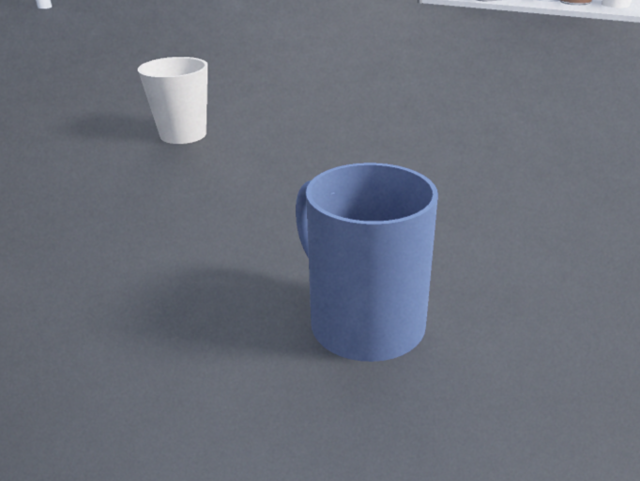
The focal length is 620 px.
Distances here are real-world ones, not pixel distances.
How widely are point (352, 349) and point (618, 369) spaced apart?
173 millimetres

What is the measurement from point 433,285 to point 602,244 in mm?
163

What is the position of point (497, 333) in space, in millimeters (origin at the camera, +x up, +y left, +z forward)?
(-65, -124, 428)

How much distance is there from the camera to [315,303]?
411mm

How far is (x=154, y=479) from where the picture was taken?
33.4cm

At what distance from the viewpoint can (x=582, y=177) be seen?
0.63 meters

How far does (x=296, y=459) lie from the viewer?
342mm

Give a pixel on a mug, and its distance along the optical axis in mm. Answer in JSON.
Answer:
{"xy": [368, 257], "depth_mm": 364}

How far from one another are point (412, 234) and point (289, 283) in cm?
14.9

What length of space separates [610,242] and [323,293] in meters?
0.28

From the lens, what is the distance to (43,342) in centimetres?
43.2

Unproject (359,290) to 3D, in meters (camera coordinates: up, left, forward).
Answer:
(-0.031, -0.025, 0.378)

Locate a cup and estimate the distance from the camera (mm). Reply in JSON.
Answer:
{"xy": [176, 97], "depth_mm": 686}

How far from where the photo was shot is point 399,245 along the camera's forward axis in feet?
1.19

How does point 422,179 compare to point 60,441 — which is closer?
point 60,441

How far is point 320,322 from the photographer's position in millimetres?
413

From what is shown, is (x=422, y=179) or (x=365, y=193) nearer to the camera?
(x=422, y=179)

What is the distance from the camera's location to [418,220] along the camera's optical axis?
0.36 m
